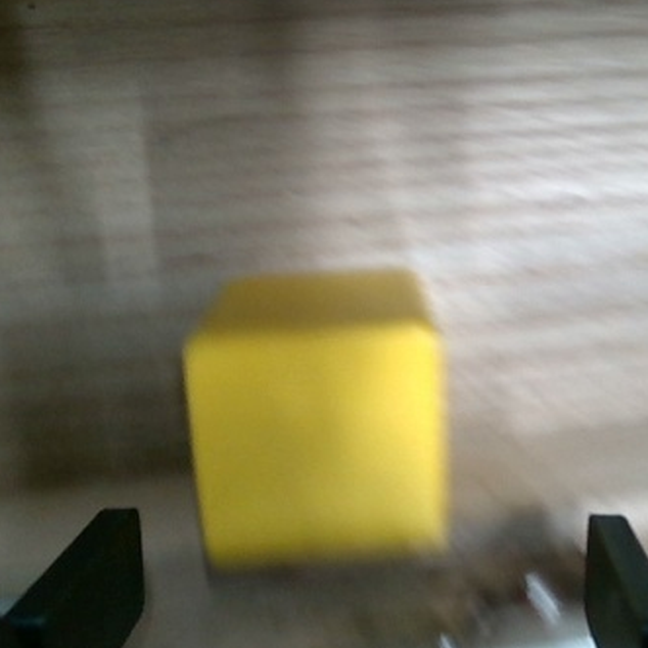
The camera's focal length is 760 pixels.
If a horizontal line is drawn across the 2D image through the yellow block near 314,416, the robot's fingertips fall below it.
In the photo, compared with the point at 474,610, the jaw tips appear higher.
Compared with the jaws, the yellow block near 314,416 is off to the left.
